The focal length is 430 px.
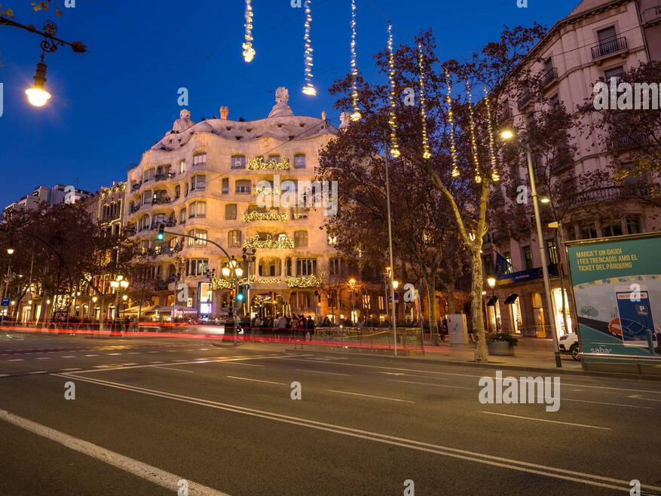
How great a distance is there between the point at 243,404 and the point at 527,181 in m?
31.6

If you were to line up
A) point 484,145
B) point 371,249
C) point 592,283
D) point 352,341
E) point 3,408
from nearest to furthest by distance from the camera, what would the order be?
1. point 3,408
2. point 592,283
3. point 484,145
4. point 352,341
5. point 371,249

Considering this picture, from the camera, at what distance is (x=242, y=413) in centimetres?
774

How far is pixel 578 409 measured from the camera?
8802 millimetres

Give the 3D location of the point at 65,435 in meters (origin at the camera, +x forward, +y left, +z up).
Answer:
(6.03, 3.83, -2.69)

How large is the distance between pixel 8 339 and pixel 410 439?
30.8 meters

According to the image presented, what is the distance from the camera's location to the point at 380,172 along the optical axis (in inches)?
1169

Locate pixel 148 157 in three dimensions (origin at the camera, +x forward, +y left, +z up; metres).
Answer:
(58.61, 25.97, 12.84)

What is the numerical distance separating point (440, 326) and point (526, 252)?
10.9 m

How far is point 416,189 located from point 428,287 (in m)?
7.01

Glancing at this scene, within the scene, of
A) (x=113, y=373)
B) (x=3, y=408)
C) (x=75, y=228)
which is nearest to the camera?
(x=3, y=408)

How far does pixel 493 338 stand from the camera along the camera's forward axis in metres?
23.4

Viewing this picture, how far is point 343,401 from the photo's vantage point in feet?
30.1

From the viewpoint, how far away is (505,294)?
41.3 meters

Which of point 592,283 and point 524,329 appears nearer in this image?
point 592,283

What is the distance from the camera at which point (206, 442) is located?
19.4 ft

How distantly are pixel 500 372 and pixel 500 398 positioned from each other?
6.00 m

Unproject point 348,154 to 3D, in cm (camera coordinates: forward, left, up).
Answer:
(2923, -112, 645)

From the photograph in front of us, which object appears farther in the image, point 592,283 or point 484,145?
point 484,145

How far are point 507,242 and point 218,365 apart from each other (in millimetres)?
32189

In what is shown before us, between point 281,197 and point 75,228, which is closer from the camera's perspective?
point 75,228

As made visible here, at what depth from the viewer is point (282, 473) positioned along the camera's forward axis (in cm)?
483

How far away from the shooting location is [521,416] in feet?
26.4
